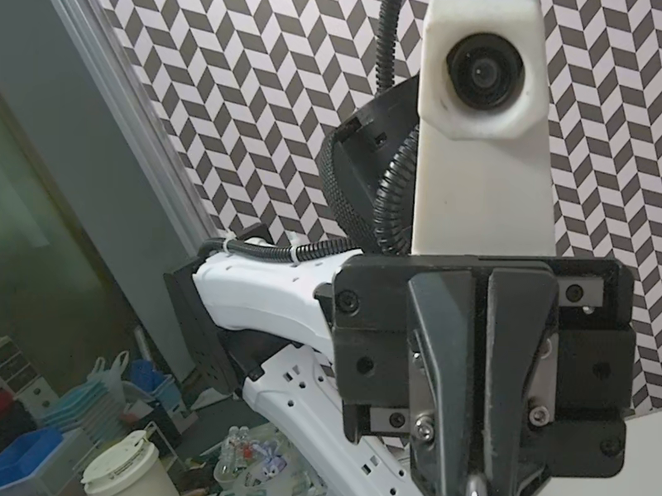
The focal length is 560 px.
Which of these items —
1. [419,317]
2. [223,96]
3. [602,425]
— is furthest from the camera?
[223,96]

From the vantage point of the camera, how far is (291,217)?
742 mm

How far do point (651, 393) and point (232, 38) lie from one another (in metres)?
0.675

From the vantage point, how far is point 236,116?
71.8 cm

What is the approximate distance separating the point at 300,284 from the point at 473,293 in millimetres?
254

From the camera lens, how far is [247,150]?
728 mm

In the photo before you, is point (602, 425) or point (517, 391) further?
point (602, 425)

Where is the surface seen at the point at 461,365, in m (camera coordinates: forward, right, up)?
(0.119, 0.030, -0.025)

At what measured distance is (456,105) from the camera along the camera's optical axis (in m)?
0.156

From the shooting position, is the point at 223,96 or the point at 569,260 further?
the point at 223,96

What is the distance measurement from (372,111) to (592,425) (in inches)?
5.90

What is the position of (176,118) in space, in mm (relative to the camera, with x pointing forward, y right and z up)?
(740, -173, 141)

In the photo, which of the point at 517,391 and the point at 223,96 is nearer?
the point at 517,391

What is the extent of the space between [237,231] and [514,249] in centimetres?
62.3

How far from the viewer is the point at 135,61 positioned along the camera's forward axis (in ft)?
2.399

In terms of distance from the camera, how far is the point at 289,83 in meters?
0.687

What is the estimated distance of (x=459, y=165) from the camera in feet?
0.545

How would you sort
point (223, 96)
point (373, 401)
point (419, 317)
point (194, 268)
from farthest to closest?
point (223, 96), point (194, 268), point (373, 401), point (419, 317)

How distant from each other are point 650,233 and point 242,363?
0.490 meters

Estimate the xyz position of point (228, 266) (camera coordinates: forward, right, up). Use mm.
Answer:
(451, -71, -16)

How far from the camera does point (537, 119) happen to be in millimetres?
151

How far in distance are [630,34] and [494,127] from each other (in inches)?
20.66

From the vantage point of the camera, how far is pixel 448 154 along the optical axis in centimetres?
16.7
